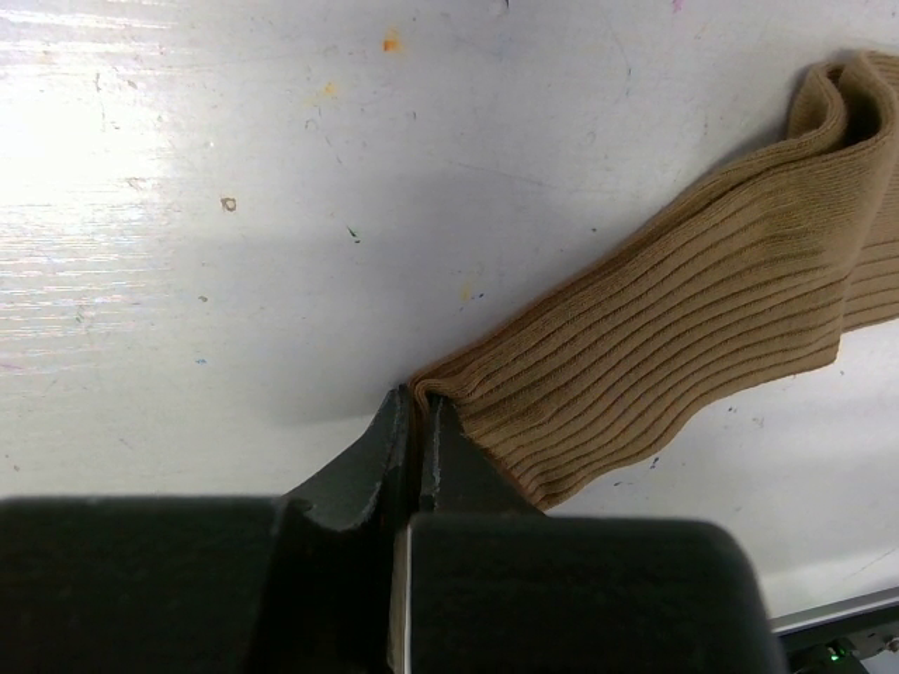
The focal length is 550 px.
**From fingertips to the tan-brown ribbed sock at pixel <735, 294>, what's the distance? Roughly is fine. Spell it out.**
eighty-nine millimetres

